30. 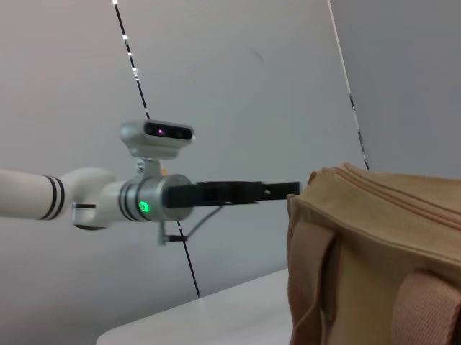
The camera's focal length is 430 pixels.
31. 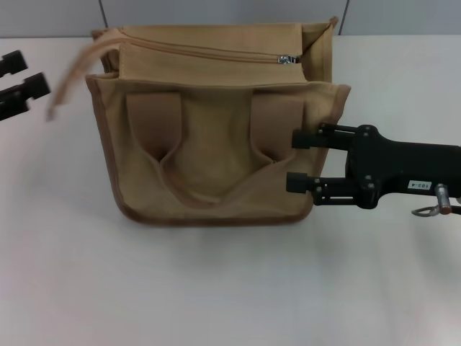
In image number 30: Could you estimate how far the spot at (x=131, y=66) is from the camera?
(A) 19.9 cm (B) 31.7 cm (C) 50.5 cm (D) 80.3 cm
(D) 80.3 cm
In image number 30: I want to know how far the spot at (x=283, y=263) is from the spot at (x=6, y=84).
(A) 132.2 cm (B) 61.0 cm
(B) 61.0 cm
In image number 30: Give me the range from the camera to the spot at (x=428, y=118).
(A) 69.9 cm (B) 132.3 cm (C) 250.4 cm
(A) 69.9 cm
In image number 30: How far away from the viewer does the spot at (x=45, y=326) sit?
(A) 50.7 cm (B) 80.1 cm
(B) 80.1 cm
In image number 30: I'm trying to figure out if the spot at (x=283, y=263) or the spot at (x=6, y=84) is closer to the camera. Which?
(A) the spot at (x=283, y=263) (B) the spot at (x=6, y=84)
(B) the spot at (x=6, y=84)
